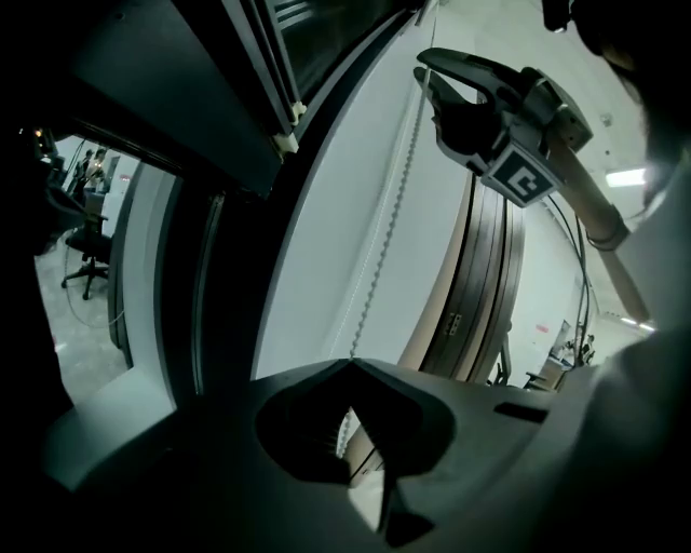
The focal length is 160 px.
What's the camera's distance to the surface at (327,160)? Depth: 225 millimeters.
What's the camera's distance to the surface at (260,157)? Depth: 158 millimeters.
What's the camera's distance to the surface at (240,159)? Depth: 131 millimeters.
What's the camera's distance to the surface at (324,170)? Depth: 226 millimeters.
